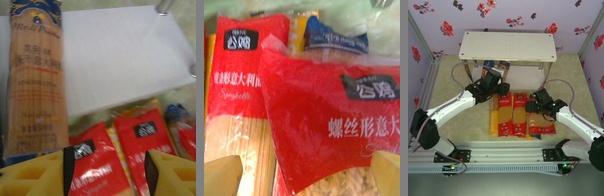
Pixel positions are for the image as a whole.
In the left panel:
Q1. I need to center on the long red bags at <95, 167>. Shift left or right?
Options: left | right
A1. left

Q2. From the tips of the fingers, how far is it to the brownish pasta box at <36, 81>?
Options: 5.9 centimetres | 15.4 centimetres | 9.5 centimetres | 24.9 centimetres
A2. 15.4 centimetres

Q3. The long red bags at <95, 167> — how far ahead of the fingertips along the approach axis?
Options: 15.4 centimetres | 7.9 centimetres
A3. 7.9 centimetres

Q4. How much higher or lower than the tool line is the long red bags at <95, 167>, as seen by the wrist camera?
Options: down by 12.3 centimetres | up by 12.3 centimetres
A4. down by 12.3 centimetres

